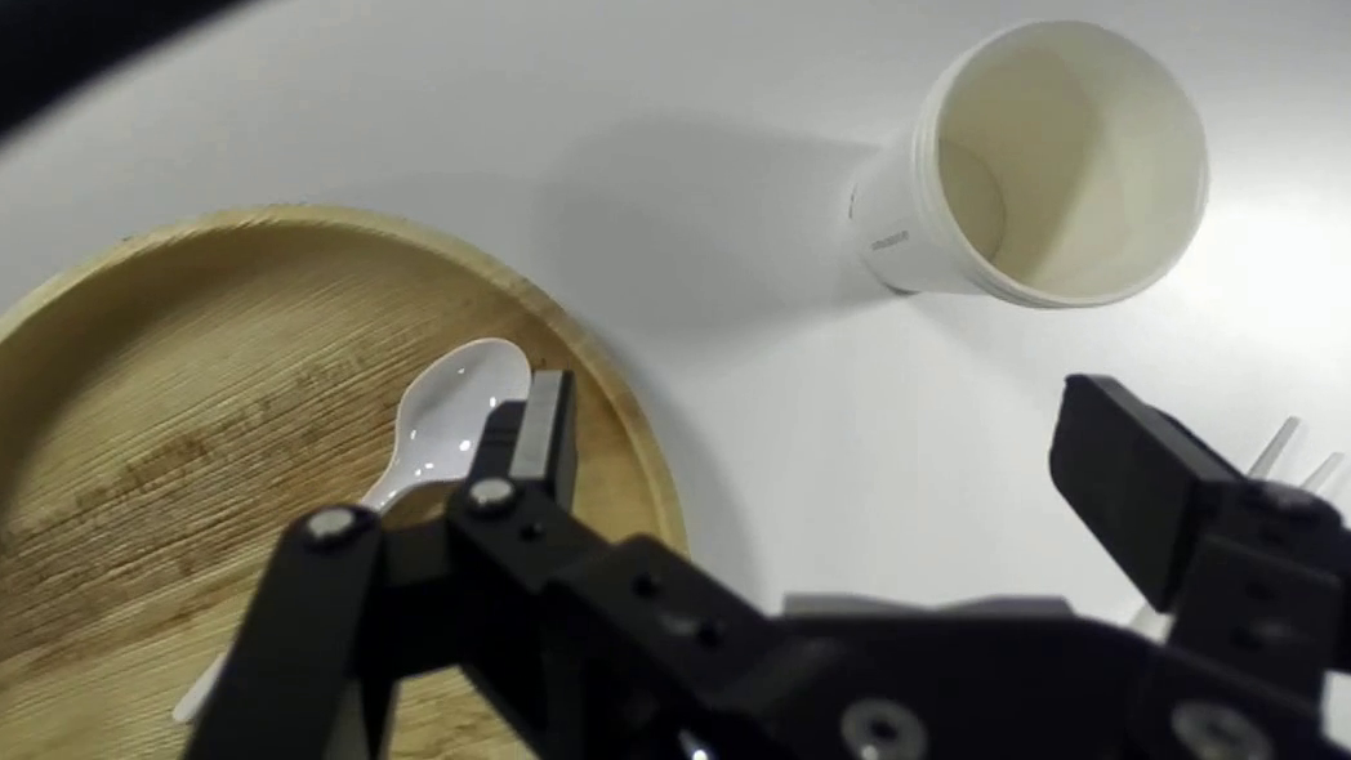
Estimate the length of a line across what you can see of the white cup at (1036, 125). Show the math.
Actual size ≈ 7.7 cm
Endpoints: (1015, 303), (1049, 23)
Size in the image = √((1049 - 1015)² + (303 - 23)²) = 282 px
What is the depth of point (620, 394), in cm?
28.5
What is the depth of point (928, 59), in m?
0.339
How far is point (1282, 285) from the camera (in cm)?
34.5
